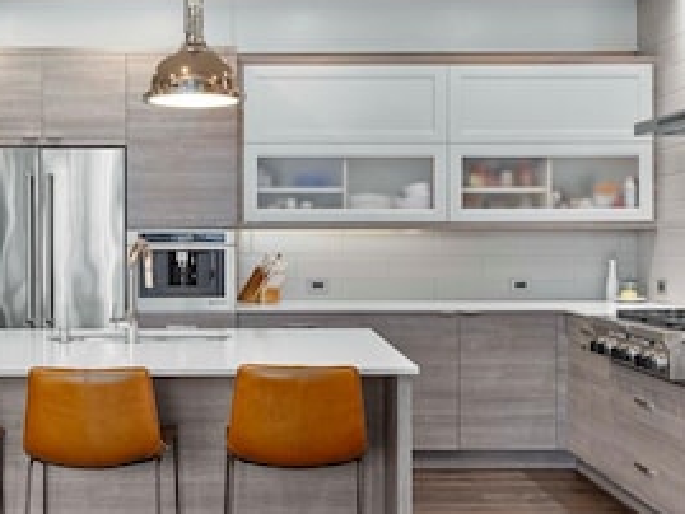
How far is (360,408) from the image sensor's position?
2874 mm

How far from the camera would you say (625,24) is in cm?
589

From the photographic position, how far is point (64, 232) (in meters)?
5.27

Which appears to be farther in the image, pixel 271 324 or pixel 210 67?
pixel 271 324

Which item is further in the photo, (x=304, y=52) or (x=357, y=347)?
(x=304, y=52)

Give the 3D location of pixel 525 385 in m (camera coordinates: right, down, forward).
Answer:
(0.95, 0.68, 5.43)

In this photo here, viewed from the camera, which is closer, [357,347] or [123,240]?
[357,347]

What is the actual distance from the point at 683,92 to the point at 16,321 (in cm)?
368

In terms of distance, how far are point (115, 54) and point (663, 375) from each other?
10.6ft

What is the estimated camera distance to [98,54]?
5.37 meters

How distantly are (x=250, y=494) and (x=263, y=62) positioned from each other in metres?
2.97

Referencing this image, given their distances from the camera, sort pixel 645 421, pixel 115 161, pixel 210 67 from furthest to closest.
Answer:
pixel 115 161 > pixel 645 421 > pixel 210 67

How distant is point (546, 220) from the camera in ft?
18.8

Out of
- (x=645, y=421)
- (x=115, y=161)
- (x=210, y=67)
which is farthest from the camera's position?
(x=115, y=161)

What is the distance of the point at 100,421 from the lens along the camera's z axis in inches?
110

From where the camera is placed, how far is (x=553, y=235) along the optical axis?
6112 millimetres

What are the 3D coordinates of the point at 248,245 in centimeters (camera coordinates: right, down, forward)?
(-57, -7, 593)

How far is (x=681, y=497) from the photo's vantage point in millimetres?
4073

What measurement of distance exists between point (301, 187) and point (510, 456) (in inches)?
73.0

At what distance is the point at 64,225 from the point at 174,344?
6.59 ft

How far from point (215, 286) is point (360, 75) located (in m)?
1.43

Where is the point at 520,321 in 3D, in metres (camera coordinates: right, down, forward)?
(0.93, 0.34, 5.43)

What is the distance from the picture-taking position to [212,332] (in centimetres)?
394
